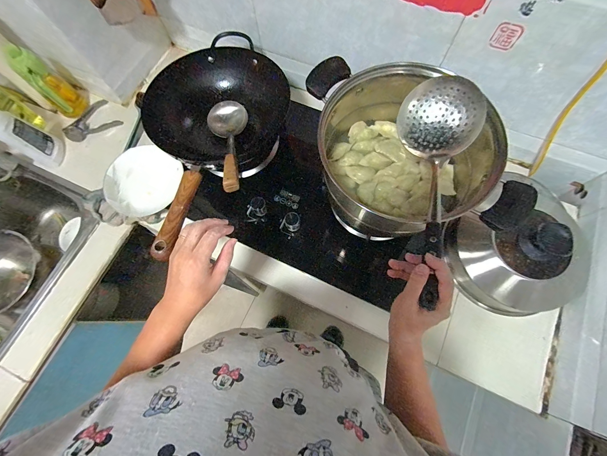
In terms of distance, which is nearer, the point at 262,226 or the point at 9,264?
the point at 262,226

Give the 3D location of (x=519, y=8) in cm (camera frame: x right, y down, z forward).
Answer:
(35.5, -36.1, 45.5)

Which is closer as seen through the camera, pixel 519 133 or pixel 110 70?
pixel 519 133

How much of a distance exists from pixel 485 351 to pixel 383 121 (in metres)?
0.572

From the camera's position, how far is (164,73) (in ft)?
2.087

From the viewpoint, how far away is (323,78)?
499 millimetres

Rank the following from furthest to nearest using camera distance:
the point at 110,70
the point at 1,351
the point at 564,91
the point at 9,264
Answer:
the point at 9,264 > the point at 110,70 > the point at 1,351 > the point at 564,91

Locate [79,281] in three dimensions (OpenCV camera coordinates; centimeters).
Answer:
(-55.3, 13.1, 68.3)

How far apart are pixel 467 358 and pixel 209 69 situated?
916 mm

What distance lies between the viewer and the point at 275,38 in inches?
28.28

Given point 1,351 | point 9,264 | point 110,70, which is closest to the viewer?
point 1,351

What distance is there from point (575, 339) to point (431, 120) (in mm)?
532

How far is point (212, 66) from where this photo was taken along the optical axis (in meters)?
0.684

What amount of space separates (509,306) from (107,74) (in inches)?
47.13

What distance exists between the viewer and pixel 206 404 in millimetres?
240

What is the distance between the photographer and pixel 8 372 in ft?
2.080

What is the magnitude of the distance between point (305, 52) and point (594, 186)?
2.596ft

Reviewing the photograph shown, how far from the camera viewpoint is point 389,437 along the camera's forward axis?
256 mm

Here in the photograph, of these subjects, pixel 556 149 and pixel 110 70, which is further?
pixel 110 70

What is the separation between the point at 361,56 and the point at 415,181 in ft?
1.106

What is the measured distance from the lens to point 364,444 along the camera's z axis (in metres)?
0.232

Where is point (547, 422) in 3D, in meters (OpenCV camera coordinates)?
(0.482, 0.383, 0.544)

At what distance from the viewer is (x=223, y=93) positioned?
691mm
